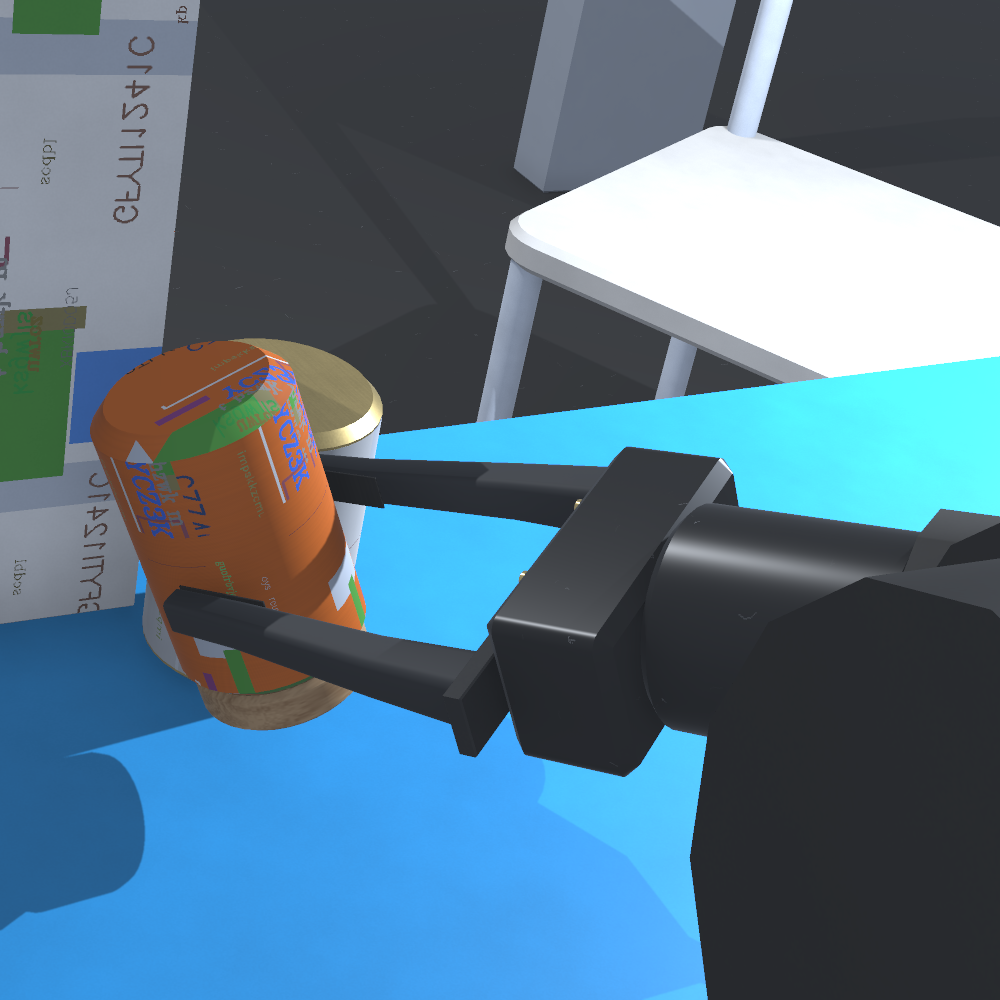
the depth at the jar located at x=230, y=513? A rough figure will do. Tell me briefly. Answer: Roughly 22 inches.
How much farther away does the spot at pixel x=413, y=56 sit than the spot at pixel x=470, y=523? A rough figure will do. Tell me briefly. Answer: Something like 94 inches.
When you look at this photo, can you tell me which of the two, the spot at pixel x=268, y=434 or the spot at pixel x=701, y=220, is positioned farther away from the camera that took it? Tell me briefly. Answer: The spot at pixel x=701, y=220 is deeper.
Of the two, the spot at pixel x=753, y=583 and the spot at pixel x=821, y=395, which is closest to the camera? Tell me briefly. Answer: That would be the spot at pixel x=753, y=583.
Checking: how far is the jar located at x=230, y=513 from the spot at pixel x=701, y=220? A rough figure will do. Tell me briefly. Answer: Best guess: 42 inches.
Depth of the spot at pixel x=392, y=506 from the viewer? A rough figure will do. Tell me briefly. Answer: Its depth is about 32 inches.
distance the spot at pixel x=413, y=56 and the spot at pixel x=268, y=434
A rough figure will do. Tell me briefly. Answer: roughly 108 inches
